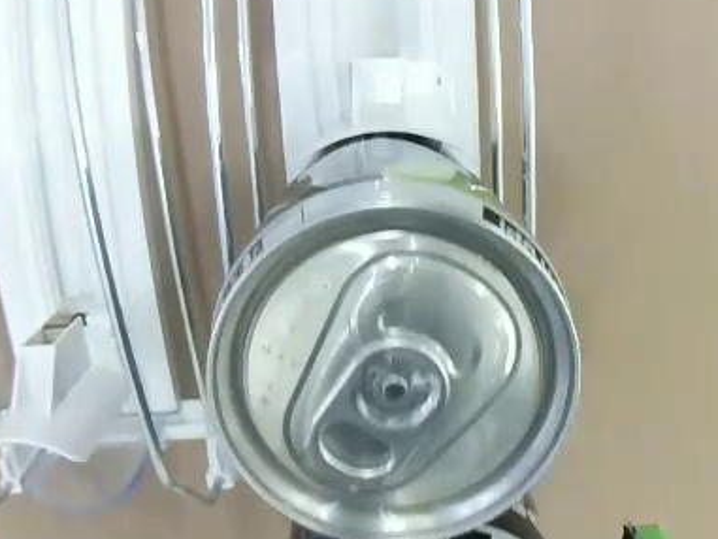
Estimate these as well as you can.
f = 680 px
Prompt: Tell me which of point x=494, y=400 and point x=698, y=404 is more distant from the lens. Tell me briefly.
Response: Probably point x=698, y=404.

Prompt: Tell me which of point x=25, y=381 and point x=114, y=300 is more distant from the lens. Tell me briefly.
Response: Probably point x=114, y=300.

Prompt: Tell me which of point x=83, y=85 and point x=359, y=308 is more distant from the lens. Tell me briefly.
Response: Probably point x=83, y=85.

Prompt: Estimate how far point x=698, y=404 lies from point x=25, y=381 in the physical scene. Tell me briefly.
Response: 259 millimeters or so.

